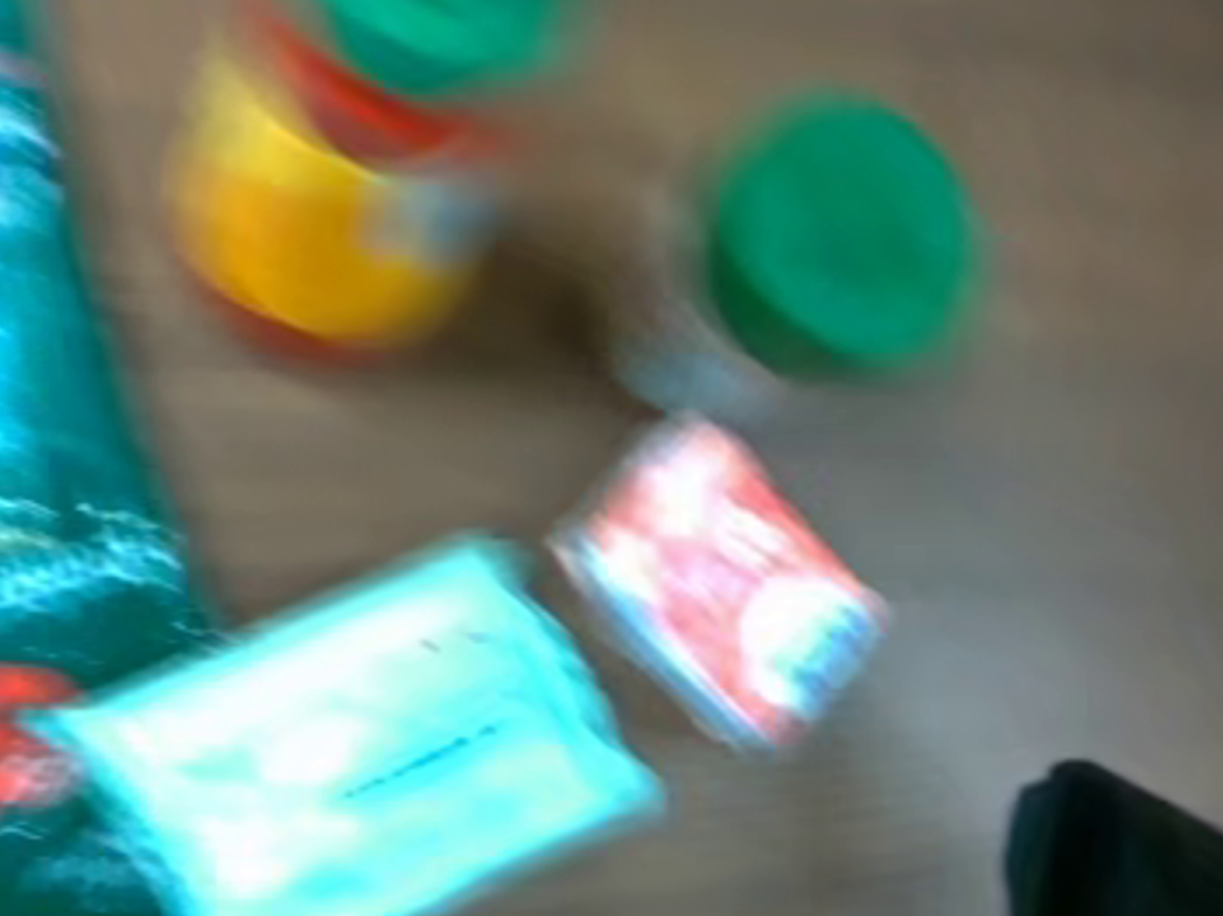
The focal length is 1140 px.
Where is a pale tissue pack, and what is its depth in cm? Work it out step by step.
Position in the image: (375, 756)
Edge pixels: (152, 869), (588, 681)
Size in the image = sqrt((588 - 152)^2 + (869 - 681)^2) = 475 px
Real size: about 11.0 cm
Depth = focal length * real size / size in the image = 1140 * 11.0 / 475 = 26.4 cm
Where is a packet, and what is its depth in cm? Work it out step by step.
Position in the image: (732, 603)
Edge pixels: (643, 665), (794, 514)
Size in the image = sqrt((794 - 643)^2 + (665 - 514)^2) = 214 px
Real size: about 5.8 cm
Depth = focal length * real size / size in the image = 1140 * 5.8 / 214 = 30.9 cm
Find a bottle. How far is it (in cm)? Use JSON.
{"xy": [407, 8], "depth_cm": 16.1}
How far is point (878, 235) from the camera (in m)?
0.262
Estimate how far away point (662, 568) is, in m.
0.297
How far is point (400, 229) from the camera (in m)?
0.214
